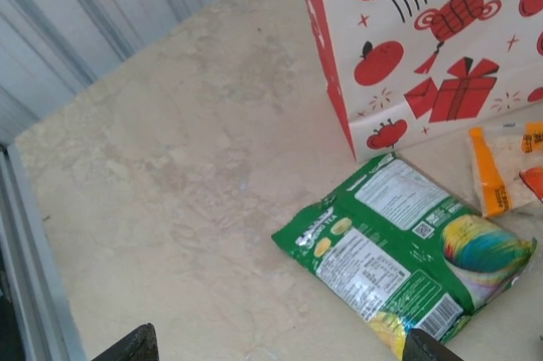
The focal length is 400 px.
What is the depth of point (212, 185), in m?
0.420
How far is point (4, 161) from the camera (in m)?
0.575
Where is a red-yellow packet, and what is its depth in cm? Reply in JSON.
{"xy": [525, 171], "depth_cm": 30.9}
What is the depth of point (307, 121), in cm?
42.7
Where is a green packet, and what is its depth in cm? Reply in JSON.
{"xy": [411, 256], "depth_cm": 28.8}
